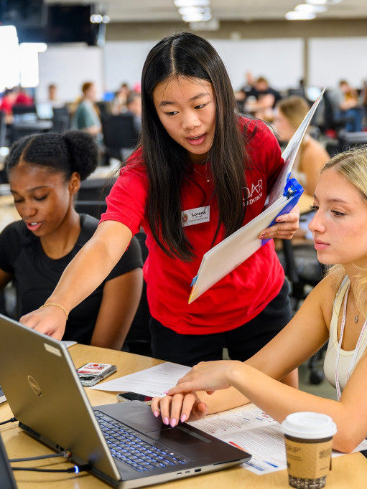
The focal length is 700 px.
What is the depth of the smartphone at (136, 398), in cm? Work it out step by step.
Edges: (116, 396), (152, 399)
True size across the view ≈ 6.9 cm
Size in the image = √((152 - 116)² + (399 - 396)²) = 36 px
Depth = focal length · true size / size in the image = 700 · 6.9 / 36 = 134.2 cm
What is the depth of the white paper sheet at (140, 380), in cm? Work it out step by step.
Edges: (91, 388), (190, 368)
True size across the view ≈ 21.4 cm
Size in the image = √((190 - 91)² + (388 - 368)²) = 101 px
Depth = focal length · true size / size in the image = 700 · 21.4 / 101 = 148.3 cm
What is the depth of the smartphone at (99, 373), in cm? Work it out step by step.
Edges: (81, 384), (115, 365)
True size across the view ≈ 8.5 cm
Size in the image = √((115 - 81)² + (384 - 365)²) = 39 px
Depth = focal length · true size / size in the image = 700 · 8.5 / 39 = 152.6 cm
